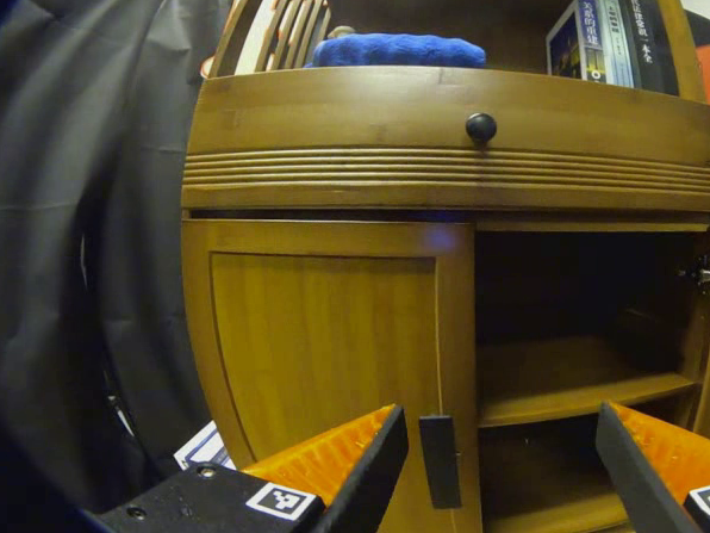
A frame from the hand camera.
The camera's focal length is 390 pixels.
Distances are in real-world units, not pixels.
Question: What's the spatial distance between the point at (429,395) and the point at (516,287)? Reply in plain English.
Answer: In the real scene, the point at (429,395) and the point at (516,287) are separated by 35.0 centimetres, point to point.

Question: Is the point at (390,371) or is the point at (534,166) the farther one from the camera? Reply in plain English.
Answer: Between the point at (390,371) and the point at (534,166), the more distant from the lens is the point at (390,371).

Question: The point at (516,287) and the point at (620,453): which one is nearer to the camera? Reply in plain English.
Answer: Between the point at (516,287) and the point at (620,453), the one more in the foreground is the point at (620,453).

